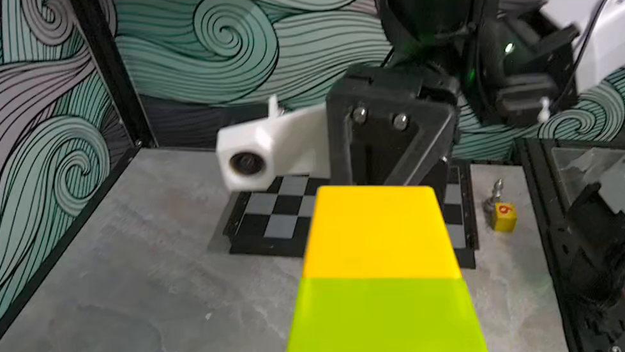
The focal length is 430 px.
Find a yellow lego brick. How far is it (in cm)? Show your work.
Pixel: (377, 235)
Endpoints: (309, 232), (447, 232)
Apparent span = 447 − 309 = 138 px
Physical span ≈ 3.1 cm
Depth = focal length × physical span / apparent span = 430 × 3.1 / 138 = 9.7 cm
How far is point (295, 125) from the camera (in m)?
0.270
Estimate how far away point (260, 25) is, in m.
0.718
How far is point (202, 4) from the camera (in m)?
0.700
